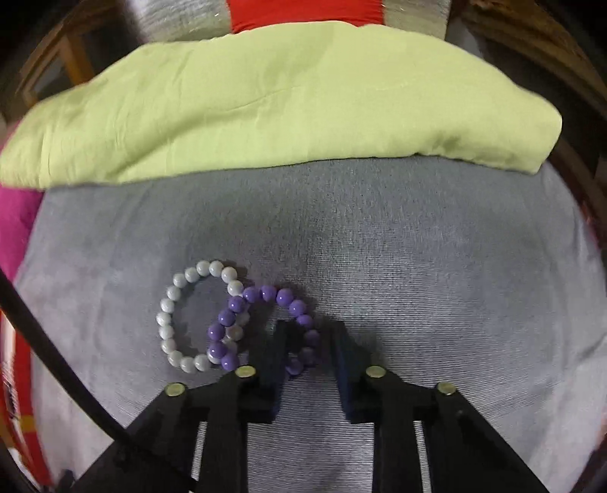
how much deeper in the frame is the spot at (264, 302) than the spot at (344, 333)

2.7 centimeters

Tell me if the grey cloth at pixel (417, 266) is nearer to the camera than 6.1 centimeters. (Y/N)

N

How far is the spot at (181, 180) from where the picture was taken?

18.4 centimeters

